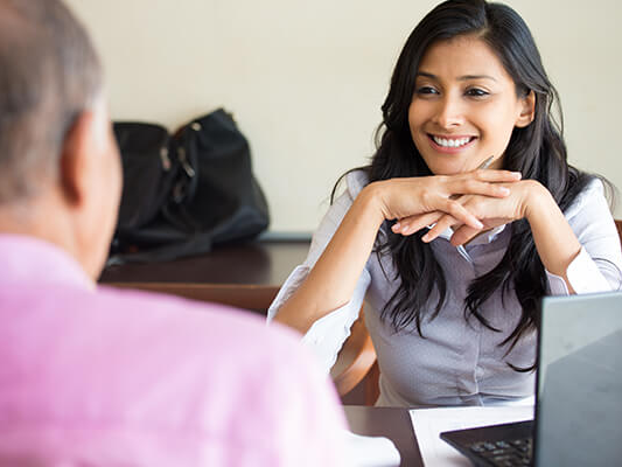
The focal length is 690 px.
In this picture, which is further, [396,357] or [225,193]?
[225,193]

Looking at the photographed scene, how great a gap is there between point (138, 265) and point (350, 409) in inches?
56.2

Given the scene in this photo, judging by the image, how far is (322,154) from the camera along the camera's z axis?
252 cm

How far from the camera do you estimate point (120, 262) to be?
235cm

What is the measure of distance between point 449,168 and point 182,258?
1.26 meters

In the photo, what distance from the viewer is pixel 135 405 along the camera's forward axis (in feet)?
1.16

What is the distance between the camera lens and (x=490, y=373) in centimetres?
125

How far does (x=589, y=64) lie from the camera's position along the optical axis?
2362mm

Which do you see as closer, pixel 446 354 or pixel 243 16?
pixel 446 354

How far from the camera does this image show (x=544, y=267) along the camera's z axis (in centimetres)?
125

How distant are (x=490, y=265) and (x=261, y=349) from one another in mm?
1001

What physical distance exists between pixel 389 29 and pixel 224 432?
2.23 meters

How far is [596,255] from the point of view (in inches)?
48.7

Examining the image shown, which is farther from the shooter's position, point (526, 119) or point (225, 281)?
point (225, 281)

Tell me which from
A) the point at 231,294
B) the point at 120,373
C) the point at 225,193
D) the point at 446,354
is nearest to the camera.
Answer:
the point at 120,373

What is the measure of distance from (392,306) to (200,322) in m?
0.95

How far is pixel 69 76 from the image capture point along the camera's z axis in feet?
1.36

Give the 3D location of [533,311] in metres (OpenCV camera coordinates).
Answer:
(0.40, 0.14, 1.25)

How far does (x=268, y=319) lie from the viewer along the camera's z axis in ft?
3.99

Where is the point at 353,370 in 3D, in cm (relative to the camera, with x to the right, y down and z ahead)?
(9, 29, 147)

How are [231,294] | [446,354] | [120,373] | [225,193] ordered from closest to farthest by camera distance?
[120,373] → [446,354] → [231,294] → [225,193]

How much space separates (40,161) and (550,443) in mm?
594

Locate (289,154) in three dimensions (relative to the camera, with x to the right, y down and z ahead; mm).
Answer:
(-77, -290, 2540)
